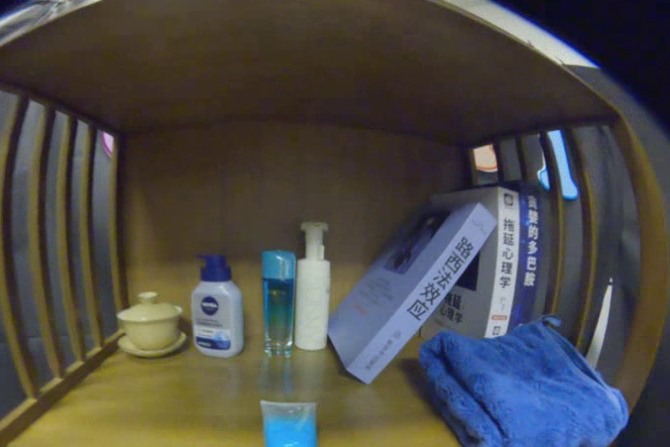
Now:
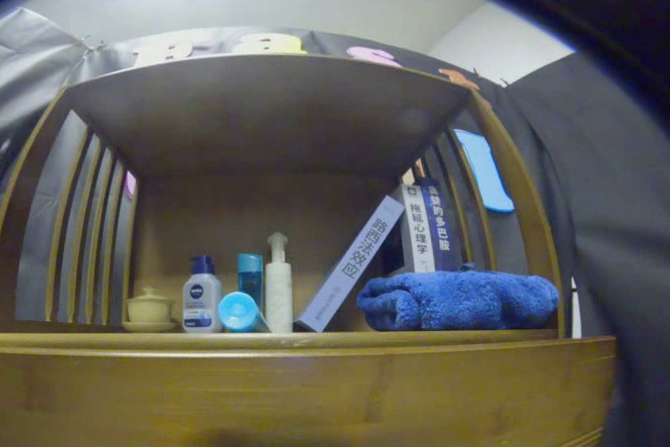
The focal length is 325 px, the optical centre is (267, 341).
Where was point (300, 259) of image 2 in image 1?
[339, 244]
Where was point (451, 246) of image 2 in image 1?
[537, 281]
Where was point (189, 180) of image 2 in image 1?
[187, 133]
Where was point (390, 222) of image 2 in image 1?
[476, 243]
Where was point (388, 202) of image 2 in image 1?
[478, 214]
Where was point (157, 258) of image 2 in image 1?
[152, 239]
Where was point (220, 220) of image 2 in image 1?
[233, 189]
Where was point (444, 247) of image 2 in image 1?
[529, 282]
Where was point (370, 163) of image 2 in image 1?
[440, 130]
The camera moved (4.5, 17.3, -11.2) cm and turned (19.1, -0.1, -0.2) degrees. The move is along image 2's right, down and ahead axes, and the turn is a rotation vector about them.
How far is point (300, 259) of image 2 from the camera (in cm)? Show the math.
Same point in image 1: (339, 244)
Lens distortion: too large to triangulate
Estimated depth ≈ 59.5 cm
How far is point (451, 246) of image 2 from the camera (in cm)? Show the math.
Same point in image 1: (537, 281)
Lens distortion: too large to triangulate
Estimated depth ≈ 38.3 cm
